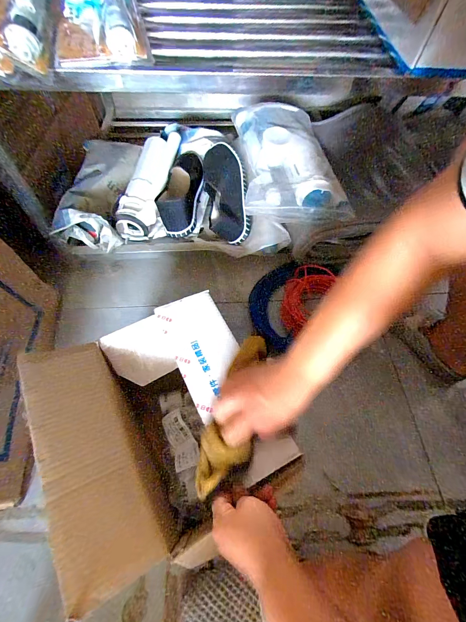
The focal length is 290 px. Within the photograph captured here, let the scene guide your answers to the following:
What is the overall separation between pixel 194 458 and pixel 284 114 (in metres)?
0.772

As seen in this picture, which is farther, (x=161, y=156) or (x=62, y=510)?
(x=161, y=156)

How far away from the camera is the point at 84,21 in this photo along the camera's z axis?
403 millimetres

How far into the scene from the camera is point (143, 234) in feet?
2.228

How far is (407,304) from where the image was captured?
298mm

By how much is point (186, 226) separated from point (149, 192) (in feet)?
0.459

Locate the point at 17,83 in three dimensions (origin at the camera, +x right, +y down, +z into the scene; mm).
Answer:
(-272, -287, 361)

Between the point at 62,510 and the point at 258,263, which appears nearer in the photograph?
the point at 62,510

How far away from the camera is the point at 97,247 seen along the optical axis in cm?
66.9

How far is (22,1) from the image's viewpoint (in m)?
0.348

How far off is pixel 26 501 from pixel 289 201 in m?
0.742

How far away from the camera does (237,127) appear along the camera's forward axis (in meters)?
0.752

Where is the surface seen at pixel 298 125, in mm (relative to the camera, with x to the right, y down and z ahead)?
(160, -450, 693)

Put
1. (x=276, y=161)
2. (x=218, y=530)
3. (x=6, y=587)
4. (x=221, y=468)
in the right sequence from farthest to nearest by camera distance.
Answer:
1. (x=276, y=161)
2. (x=6, y=587)
3. (x=221, y=468)
4. (x=218, y=530)

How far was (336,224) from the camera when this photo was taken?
2.031ft

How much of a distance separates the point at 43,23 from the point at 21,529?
0.749 meters

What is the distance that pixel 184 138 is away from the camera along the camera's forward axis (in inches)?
30.94

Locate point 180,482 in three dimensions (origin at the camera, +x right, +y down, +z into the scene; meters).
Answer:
(-0.080, 0.258, 0.430)

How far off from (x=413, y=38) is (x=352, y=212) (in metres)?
0.277

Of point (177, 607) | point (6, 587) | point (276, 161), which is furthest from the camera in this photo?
point (276, 161)

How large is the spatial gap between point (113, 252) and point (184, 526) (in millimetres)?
567

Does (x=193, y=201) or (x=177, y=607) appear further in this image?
(x=193, y=201)

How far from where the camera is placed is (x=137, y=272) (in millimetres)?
726
